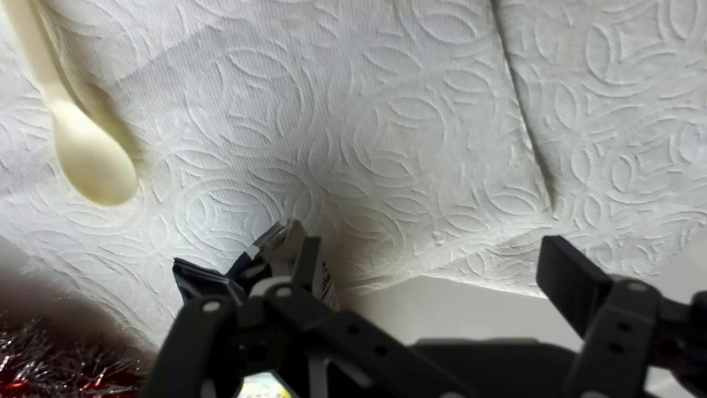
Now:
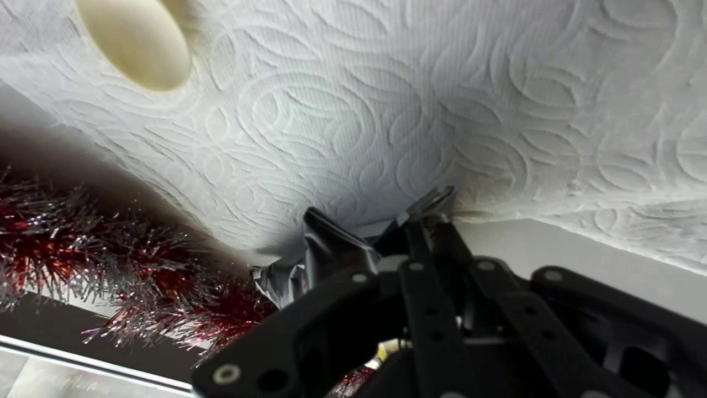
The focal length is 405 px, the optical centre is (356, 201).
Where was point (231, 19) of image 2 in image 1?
[165, 148]
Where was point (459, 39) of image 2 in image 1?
[317, 140]
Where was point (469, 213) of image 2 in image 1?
[374, 280]
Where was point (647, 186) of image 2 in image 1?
[483, 225]
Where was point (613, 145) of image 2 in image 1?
[447, 199]
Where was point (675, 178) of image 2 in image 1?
[497, 216]
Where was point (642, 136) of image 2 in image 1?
[461, 189]
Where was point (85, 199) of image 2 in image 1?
[37, 330]
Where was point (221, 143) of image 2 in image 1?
[163, 249]
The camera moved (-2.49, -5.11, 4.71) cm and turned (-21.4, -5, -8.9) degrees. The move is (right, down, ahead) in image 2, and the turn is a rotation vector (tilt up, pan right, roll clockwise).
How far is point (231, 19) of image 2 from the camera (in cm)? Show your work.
Same point in image 1: (165, 148)
Lens distortion: small
Corrected for the turn = (165, 148) rotated by (21.4, 5, 8.9) degrees = (207, -47)
Parallax in y = -47 - 19 = -66 px
Pixels from centre = -47 - 201 = -248 px
Depth = (focal length * move down - pixels from centre * move ahead) / parallax = (405 * (-5.11) - (-248) * 4.71) / (-66) = (-2069.55 - (-1168.08)) / (-66) = -901.47 / (-66) = 13.7 cm
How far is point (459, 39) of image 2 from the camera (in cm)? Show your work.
Same point in image 1: (317, 140)
Lens distortion: small
Corrected for the turn = (317, 140) rotated by (21.4, 5, 8.9) degrees = (374, -35)
Parallax in x = 374 - 459 = -85 px
Pixels from centre = 374 - 356 = 18 px
Depth = (focal length * move right - pixels from centre * move ahead) / parallax = (405 * (-2.49) - 18 * 4.71) / (-85) = (-1008.45 - 84.78) / (-85) = -1093.23 / (-85) = 12.9 cm
